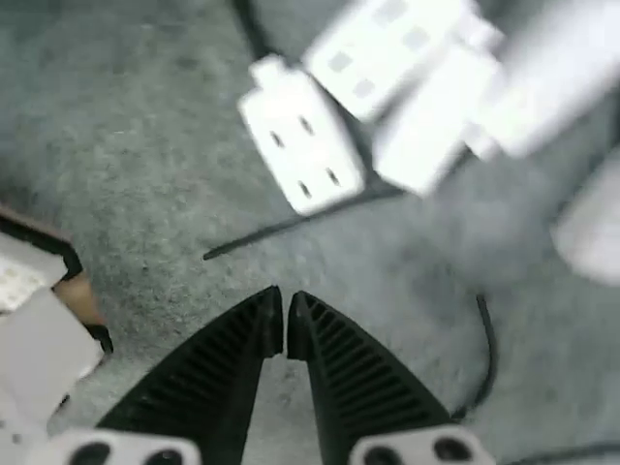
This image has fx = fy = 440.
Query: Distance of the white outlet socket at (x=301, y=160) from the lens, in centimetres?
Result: about 17.1 cm
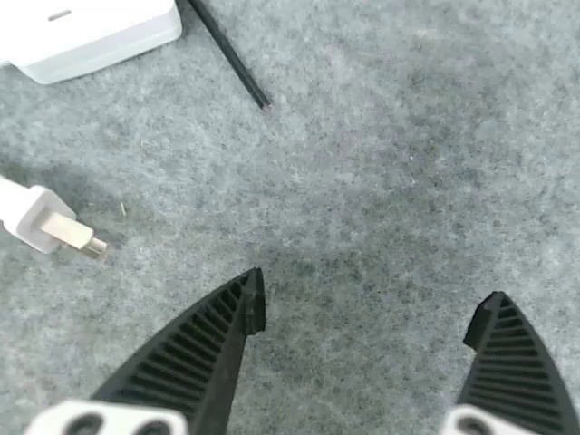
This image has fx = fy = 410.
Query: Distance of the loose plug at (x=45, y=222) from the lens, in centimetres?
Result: about 11.3 cm
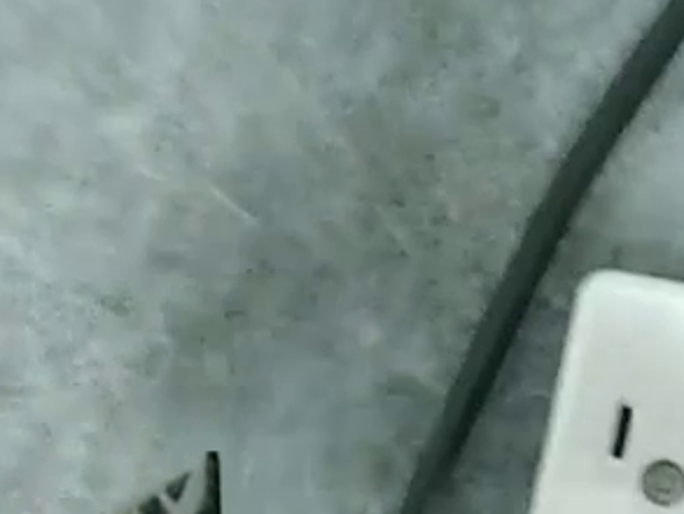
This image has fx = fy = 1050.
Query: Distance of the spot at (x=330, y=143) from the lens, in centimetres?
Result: about 17.2 cm
